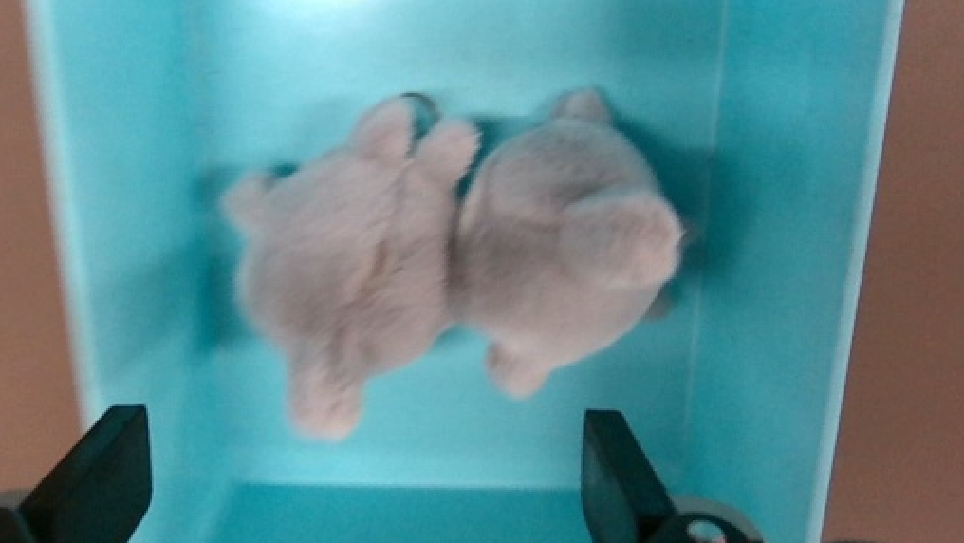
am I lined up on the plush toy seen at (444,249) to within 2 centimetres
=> no
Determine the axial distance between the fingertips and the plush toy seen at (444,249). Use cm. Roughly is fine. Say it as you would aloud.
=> ten centimetres
